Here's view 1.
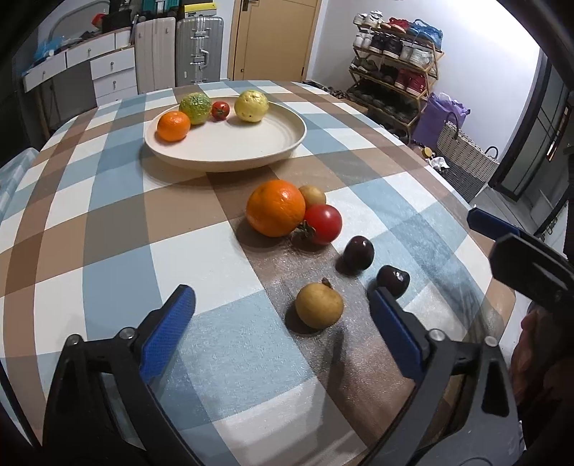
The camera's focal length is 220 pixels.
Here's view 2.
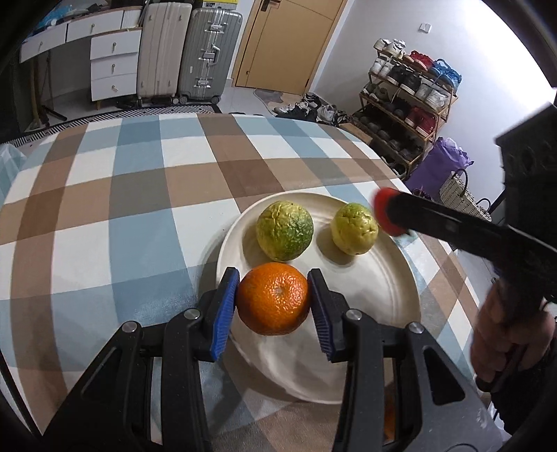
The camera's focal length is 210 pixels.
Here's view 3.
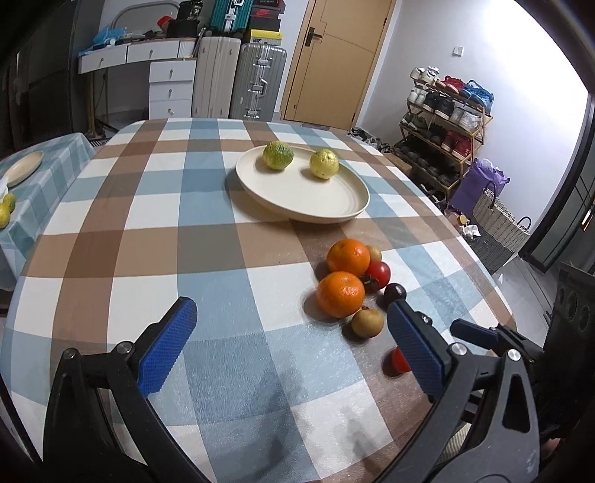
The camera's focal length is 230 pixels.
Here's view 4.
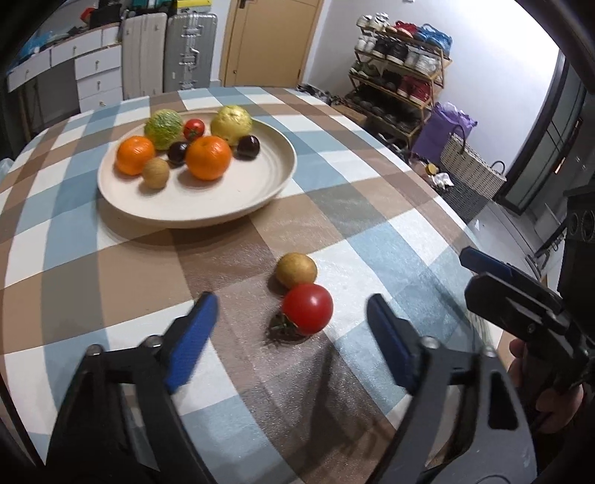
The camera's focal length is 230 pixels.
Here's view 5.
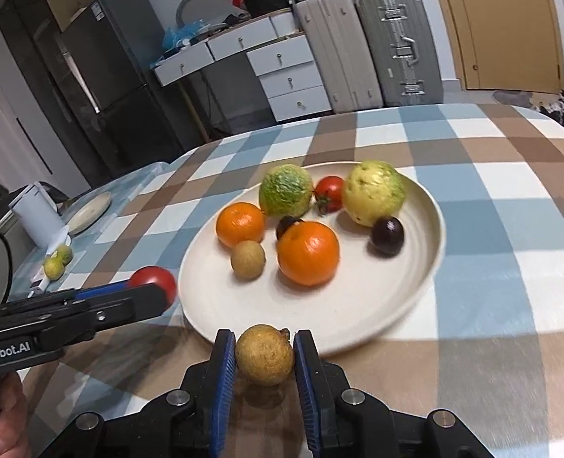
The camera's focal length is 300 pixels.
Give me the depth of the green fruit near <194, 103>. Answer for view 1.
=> About 24.2 centimeters
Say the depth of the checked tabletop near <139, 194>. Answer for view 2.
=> About 18.7 centimeters
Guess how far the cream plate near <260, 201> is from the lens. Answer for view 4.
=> About 16.3 centimeters
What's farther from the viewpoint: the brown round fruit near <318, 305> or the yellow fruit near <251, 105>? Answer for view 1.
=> The yellow fruit
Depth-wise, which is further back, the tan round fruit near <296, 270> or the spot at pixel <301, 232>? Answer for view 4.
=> The spot at pixel <301, 232>
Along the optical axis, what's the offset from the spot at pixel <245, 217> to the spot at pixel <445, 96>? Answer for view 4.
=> About 93.5 centimeters
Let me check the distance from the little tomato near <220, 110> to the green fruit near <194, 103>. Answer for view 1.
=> About 4.3 centimeters
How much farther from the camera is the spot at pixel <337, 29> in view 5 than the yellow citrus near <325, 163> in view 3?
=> 97.0 centimeters
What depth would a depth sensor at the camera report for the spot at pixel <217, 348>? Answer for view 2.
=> About 6.7 centimeters
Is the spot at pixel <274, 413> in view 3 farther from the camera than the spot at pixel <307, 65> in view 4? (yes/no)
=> No
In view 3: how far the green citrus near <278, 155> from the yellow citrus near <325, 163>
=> About 7.4 centimeters
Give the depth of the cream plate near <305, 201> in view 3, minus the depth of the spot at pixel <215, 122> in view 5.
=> -189.3 centimeters
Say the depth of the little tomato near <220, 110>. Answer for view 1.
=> About 27.6 centimeters
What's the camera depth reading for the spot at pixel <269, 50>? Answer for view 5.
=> About 148.9 centimeters
